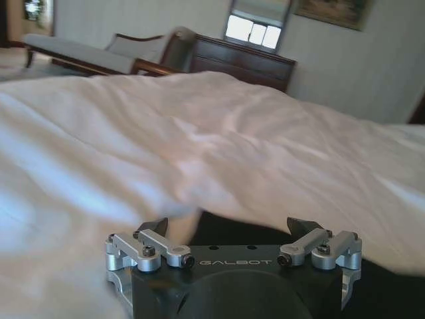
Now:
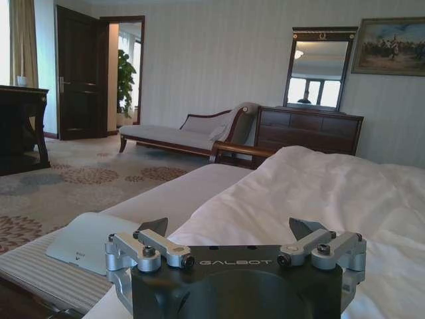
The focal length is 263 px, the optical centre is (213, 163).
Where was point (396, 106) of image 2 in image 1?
[328, 56]
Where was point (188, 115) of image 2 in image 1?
[116, 35]
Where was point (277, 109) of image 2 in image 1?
[215, 40]
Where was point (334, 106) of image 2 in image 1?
[272, 47]
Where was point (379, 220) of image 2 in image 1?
[279, 130]
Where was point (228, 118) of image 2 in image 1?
[161, 43]
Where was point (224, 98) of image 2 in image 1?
[159, 21]
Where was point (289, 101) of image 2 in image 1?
[228, 35]
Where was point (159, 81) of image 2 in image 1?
out of view
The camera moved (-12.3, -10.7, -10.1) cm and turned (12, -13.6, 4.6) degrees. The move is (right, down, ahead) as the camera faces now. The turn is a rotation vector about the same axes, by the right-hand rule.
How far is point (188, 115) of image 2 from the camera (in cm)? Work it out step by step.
Match in image 1: (116, 35)
Lens distortion: small
With the camera's turn undone = (116, 35) rotated by (-12, 13.6, -4.6) degrees = (180, 108)
Shift in x = 180 − 188 = -8 px, too small to triangulate
Estimated depth ≈ 392.5 cm
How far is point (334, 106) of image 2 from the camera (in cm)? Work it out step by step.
Match in image 1: (272, 47)
Lens distortion: small
With the camera's turn undone = (272, 47) rotated by (-12, 13.6, -4.6) degrees = (328, 95)
Shift in y = 95 − 106 = -11 px
Pixels from centre = 95 − 163 = -68 px
Depth = (focal length × move down − pixels from centre × move ahead) ÷ shift = (263 × (-10.7) − (-68) × (-10.1)) ÷ (-11) = (-2814.1 − 686.8) ÷ (-11) = -3500.9 ÷ (-11) = 318.3 cm
